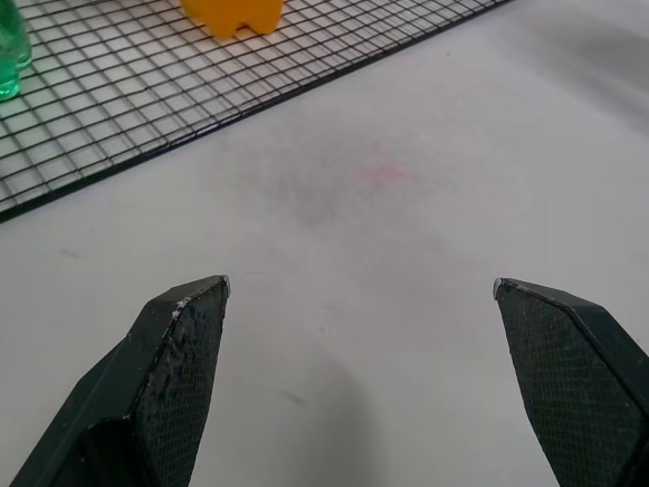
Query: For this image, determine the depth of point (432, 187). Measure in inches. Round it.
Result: Looks like 8in.
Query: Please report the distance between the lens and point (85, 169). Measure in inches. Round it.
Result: Close to 7in.
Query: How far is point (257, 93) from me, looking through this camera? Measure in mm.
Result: Around 230mm.
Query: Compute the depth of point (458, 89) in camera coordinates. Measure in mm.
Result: 249mm.
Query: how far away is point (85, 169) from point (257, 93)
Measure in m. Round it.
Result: ~0.09m
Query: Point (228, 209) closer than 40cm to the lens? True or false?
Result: true
